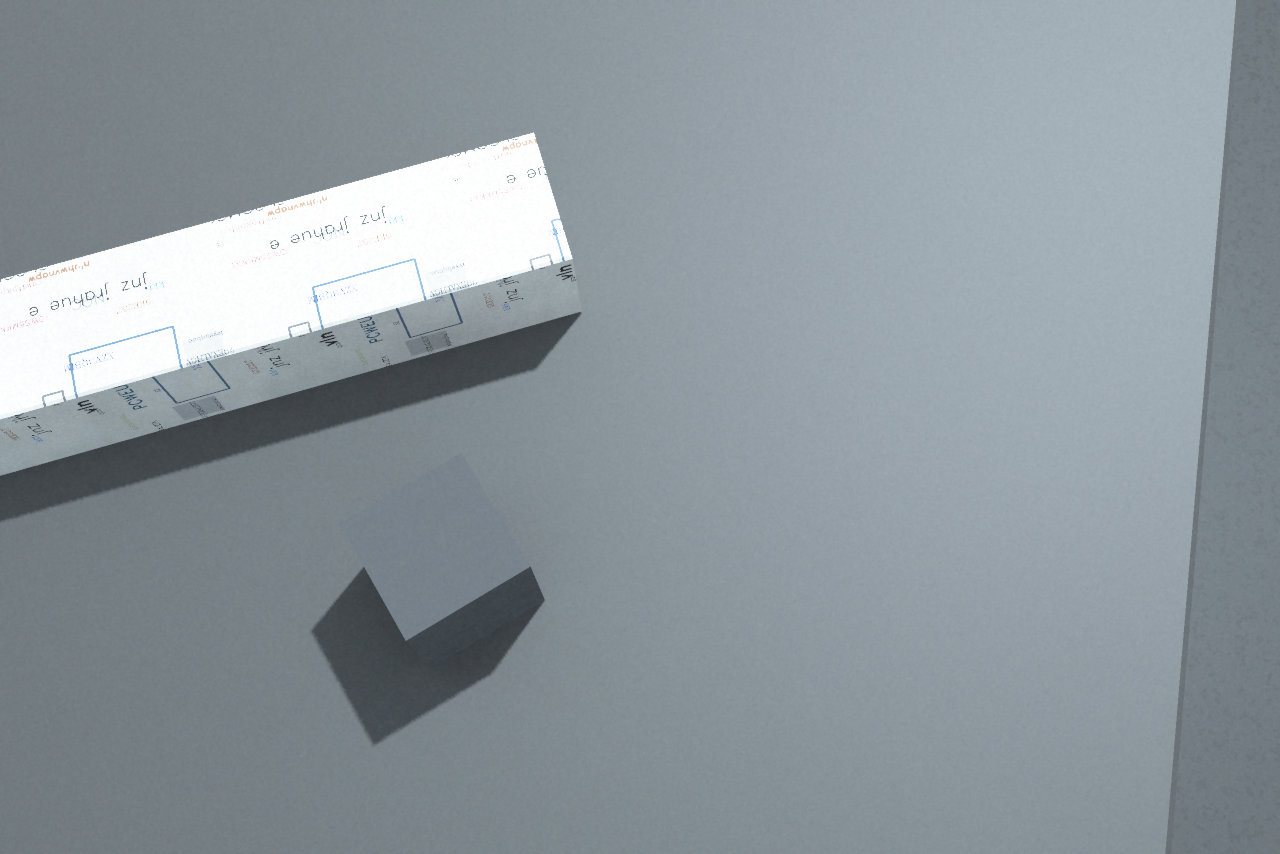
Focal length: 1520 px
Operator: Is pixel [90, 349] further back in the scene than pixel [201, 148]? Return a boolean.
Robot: False
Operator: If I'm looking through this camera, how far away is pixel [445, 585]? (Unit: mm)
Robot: Approximately 390 mm.
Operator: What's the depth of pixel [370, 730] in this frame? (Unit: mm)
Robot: Approximately 415 mm.
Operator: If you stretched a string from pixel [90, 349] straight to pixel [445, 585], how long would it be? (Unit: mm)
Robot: Approximately 121 mm.
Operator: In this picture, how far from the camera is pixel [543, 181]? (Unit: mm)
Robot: Approximately 429 mm.
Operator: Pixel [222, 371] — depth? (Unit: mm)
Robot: Approximately 424 mm.
